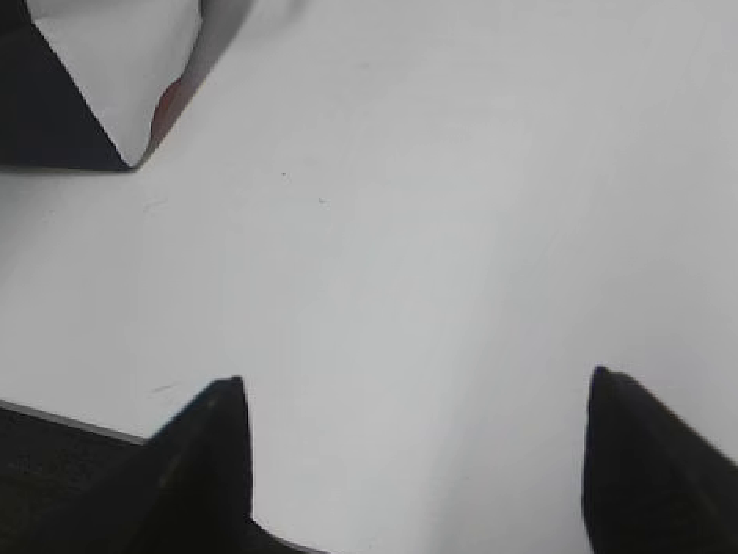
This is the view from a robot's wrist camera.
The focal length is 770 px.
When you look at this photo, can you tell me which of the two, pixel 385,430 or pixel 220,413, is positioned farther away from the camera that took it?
pixel 385,430
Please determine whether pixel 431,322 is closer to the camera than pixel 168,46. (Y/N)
Y
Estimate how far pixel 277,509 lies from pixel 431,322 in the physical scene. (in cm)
10.9
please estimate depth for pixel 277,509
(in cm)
33.3
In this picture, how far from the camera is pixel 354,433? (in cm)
34.5
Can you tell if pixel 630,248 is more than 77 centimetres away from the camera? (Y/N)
N
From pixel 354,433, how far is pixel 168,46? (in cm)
24.2
